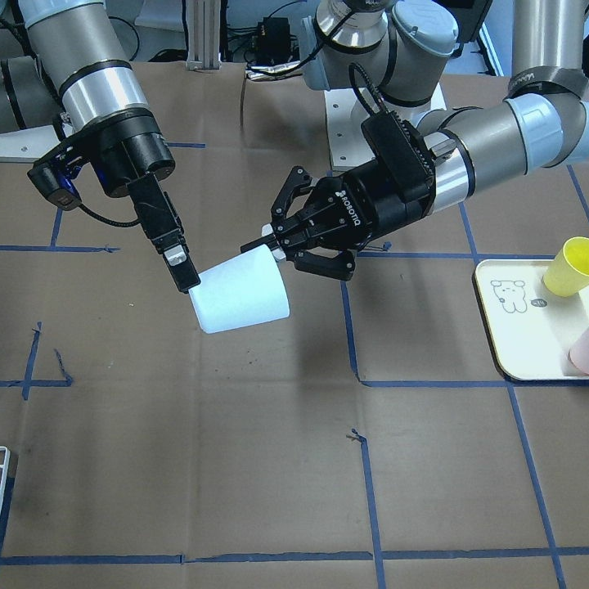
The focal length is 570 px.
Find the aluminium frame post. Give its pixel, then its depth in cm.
(203, 15), 109.0 cm
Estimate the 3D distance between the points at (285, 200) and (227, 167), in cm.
52.7
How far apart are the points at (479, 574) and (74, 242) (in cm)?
78.3
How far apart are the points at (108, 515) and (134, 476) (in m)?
0.059
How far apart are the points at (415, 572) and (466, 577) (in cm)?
6.7
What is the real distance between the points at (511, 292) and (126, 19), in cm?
199.1
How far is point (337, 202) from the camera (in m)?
0.568
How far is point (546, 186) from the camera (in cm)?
108.4
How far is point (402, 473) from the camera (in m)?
0.799
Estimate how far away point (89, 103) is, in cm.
52.7
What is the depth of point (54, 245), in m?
0.959
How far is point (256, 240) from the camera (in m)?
0.566
